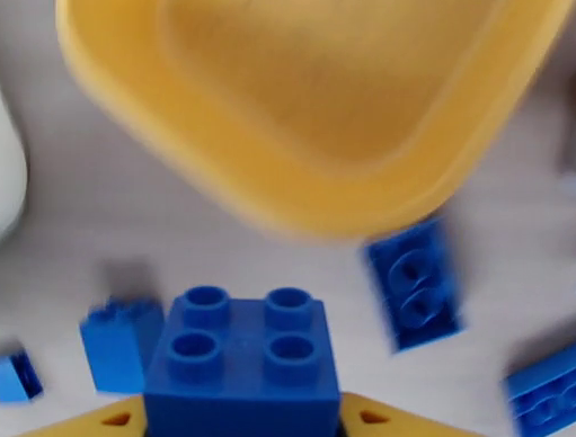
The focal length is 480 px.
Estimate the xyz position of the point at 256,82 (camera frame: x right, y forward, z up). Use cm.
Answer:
(-1.3, 19.7, 5.8)

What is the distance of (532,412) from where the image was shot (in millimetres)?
178

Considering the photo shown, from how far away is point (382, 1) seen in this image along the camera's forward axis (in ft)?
0.59

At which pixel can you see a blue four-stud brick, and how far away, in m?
(241, 362), 0.073 m

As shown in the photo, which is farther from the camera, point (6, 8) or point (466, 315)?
point (6, 8)

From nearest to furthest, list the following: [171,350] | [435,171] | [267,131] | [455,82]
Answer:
[171,350] < [435,171] < [455,82] < [267,131]

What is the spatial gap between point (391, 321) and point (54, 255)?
17.9 cm

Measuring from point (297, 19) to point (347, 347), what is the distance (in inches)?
5.73

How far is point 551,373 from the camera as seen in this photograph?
17.2 cm

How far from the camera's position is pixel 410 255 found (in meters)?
0.18

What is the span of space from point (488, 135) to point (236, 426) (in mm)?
98

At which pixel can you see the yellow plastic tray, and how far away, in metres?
(347,14), 0.184 metres

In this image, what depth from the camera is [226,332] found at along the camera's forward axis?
80mm

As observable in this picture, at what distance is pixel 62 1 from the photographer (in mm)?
145

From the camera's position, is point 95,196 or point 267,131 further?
point 95,196

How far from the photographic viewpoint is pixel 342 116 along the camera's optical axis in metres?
0.19

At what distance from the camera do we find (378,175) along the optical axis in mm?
189

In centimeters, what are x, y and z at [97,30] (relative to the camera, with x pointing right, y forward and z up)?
(-7.2, 15.9, 7.0)

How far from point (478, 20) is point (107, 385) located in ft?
0.77
